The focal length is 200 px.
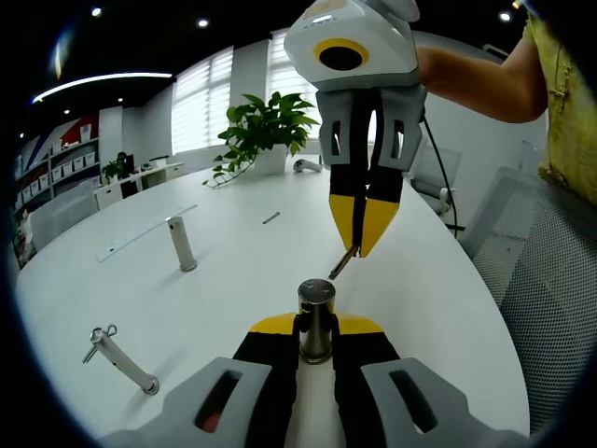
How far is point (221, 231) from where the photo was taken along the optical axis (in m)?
0.303

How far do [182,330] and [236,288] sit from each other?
2.88 inches

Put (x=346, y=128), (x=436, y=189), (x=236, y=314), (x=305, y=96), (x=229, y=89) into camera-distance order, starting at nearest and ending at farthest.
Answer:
(x=346, y=128)
(x=236, y=314)
(x=436, y=189)
(x=305, y=96)
(x=229, y=89)

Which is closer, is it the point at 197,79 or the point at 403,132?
the point at 403,132

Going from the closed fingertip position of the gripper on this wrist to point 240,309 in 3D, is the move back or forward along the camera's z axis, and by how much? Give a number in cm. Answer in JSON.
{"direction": "forward", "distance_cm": 4.4}

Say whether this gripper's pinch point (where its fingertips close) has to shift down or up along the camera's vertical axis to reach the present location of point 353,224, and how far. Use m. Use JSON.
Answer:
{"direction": "up", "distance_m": 0.061}

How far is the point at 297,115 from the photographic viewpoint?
26.00 inches

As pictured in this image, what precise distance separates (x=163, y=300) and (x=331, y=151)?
21.7cm

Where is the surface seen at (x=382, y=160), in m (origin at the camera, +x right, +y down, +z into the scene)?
(0.046, -0.044, 0.118)

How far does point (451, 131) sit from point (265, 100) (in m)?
2.354

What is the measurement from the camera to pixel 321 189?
55.1cm

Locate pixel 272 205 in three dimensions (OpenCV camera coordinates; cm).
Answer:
(-8.7, -4.7, 42.1)

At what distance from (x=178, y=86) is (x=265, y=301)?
4.582 m

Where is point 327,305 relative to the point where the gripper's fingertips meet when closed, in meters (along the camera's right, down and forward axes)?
(0.004, -0.018, -0.020)

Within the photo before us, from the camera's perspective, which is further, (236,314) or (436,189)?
(436,189)

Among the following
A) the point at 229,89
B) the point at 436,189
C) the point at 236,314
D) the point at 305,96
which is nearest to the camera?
the point at 236,314

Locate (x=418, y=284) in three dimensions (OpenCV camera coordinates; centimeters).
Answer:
(11.6, 6.2, 18.8)

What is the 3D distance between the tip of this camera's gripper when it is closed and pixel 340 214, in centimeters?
7.5

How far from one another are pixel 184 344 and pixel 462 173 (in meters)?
2.592

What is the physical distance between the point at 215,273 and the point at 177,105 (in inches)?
170.62

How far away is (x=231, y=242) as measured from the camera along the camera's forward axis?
0.893 ft

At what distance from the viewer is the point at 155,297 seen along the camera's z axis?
0.504ft

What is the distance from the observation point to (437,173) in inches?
57.37

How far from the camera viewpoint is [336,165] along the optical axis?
13.8 centimetres

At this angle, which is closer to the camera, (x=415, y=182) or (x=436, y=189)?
(x=436, y=189)

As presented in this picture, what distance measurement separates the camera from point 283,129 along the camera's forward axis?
669 mm

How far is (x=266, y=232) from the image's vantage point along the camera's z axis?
30.1 centimetres
